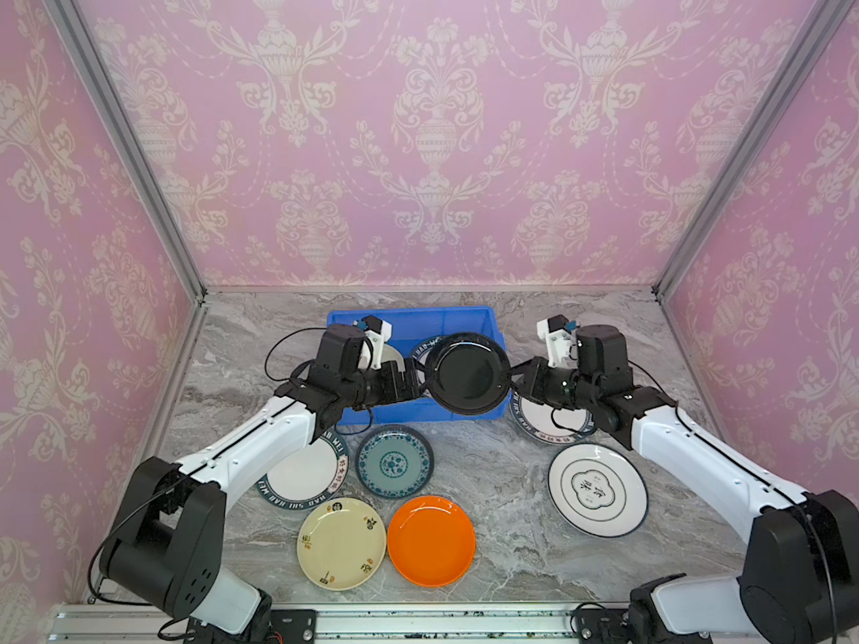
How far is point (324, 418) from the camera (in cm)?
64.0
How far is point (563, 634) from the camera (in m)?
0.769
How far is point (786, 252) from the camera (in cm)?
88.4
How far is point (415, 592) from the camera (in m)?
0.798
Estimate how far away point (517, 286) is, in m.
1.276
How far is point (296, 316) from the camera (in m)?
1.188
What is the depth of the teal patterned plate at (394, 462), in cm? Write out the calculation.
Endpoints: (378, 495), (411, 428)
Physical span ~ 14.2 cm
Span in the image = sqrt((411 - 378)**2 + (495 - 428)**2) = 75 px
Focal length ~ 490 px
Depth = focal length * physical span / span in the image = 490 * 14.2 / 75 = 92.8 cm
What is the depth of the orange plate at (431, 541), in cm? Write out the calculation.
Endpoints: (399, 509), (463, 573)
Physical span ~ 14.8 cm
Span in the image = sqrt((463 - 399)**2 + (573 - 509)**2) = 91 px
Depth = focal length * physical span / span in the image = 490 * 14.8 / 91 = 79.7 cm
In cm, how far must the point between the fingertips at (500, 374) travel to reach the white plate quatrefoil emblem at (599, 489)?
29.2
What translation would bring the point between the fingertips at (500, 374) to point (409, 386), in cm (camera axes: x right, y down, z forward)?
-16.1, 1.1, -9.1
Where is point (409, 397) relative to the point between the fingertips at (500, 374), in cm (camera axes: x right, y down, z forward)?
-16.1, 2.9, -9.1
